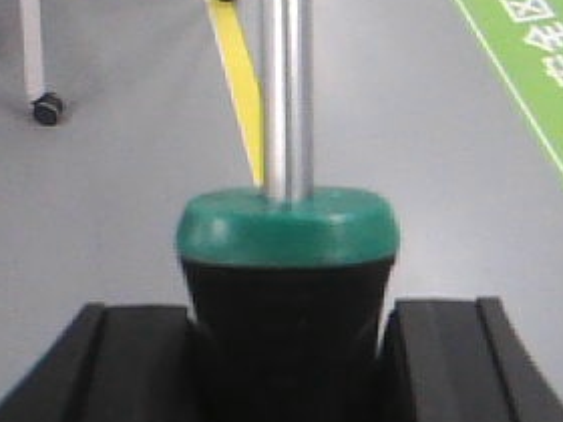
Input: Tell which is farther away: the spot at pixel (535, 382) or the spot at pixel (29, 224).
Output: spot at pixel (29, 224)
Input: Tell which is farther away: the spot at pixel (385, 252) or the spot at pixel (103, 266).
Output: spot at pixel (103, 266)
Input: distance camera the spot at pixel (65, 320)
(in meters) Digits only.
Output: 1.50
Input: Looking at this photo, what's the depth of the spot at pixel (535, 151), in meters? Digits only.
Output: 1.70
